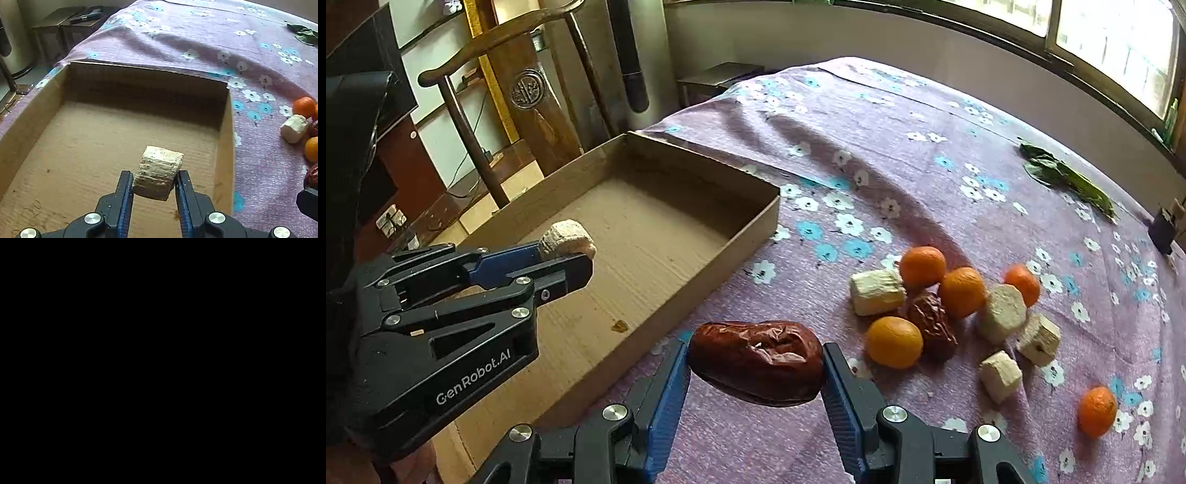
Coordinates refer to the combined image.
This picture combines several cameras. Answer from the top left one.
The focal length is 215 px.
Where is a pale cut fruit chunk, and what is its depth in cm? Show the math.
Pixel: (157, 176)
Edge pixels: (148, 198), (166, 148)
Size in pixels = √((166 - 148)² + (198 - 148)²) = 53 px
Real size ≈ 2.8 cm
Depth = focal length · real size / size in pixels = 215 · 2.8 / 53 = 11.4 cm
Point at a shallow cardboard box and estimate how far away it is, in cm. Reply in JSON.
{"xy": [225, 130], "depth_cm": 20.9}
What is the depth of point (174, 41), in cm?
35.9
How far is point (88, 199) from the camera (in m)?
0.173
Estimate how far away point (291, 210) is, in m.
0.166
